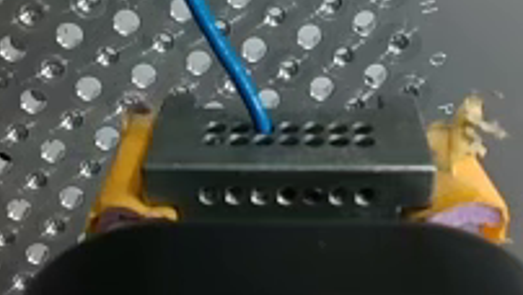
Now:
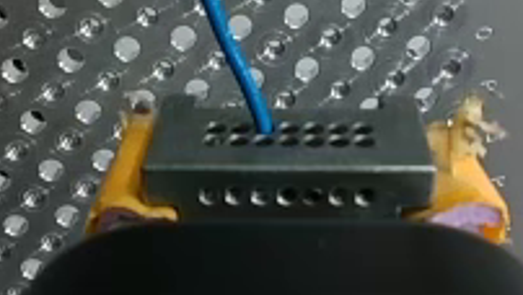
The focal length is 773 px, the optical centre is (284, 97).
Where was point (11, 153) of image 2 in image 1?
[12, 135]
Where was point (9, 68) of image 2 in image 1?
[5, 49]
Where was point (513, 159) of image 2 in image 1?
hidden
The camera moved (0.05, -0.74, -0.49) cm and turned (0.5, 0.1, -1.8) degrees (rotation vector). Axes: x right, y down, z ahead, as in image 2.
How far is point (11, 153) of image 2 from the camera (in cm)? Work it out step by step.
Match in image 1: (12, 135)
Lens distortion: small
With the camera's turn undone = (12, 135) rotated by (-0.5, -0.1, 1.8) degrees = (9, 133)
Parallax in y = 133 - 153 = -20 px
Pixels from centre = 133 - 97 = 36 px
Depth = (focal length * move down - pixels from centre * move ahead) / parallax = (773 * (-0.74) - 36 * (-0.49)) / (-20) = (-572.02 - (-17.64)) / (-20) = -554.38 / (-20) = 27.7 cm
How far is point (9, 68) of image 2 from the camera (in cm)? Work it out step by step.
Match in image 1: (5, 49)
Lens distortion: small
With the camera's turn undone = (5, 49) rotated by (-0.5, -0.1, 1.8) degrees = (5, 47)
Parallax in y = 47 - 68 = -21 px
Pixels from centre = 47 - 97 = -50 px
Depth = (focal length * move down - pixels from centre * move ahead) / parallax = (773 * (-0.74) - (-50) * (-0.49)) / (-21) = (-572.02 - 24.5) / (-21) = -596.52 / (-21) = 28.4 cm
